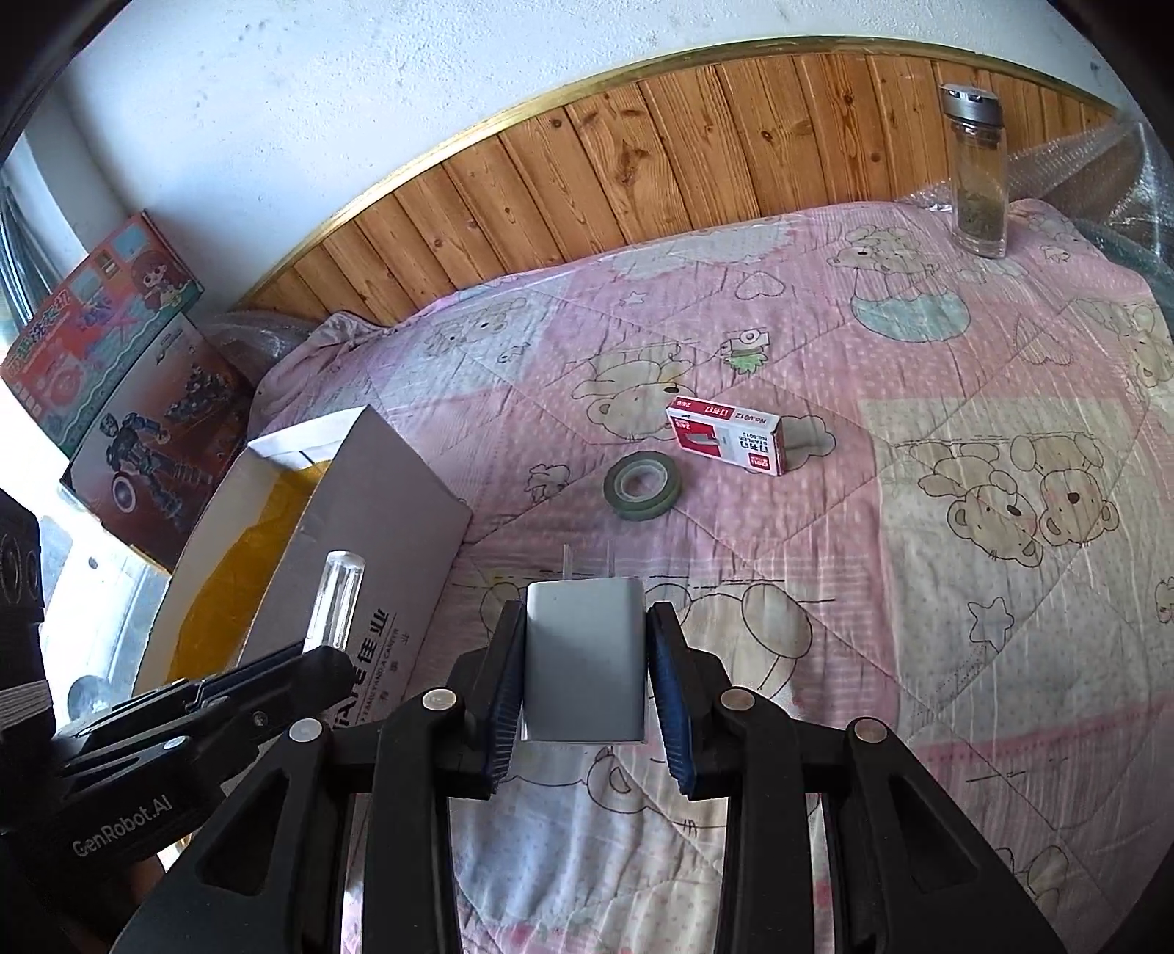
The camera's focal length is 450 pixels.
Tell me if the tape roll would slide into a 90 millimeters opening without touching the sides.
yes
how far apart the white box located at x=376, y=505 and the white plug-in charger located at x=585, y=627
approx. 193 millimeters
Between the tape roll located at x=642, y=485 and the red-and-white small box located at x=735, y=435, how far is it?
approx. 67 millimeters
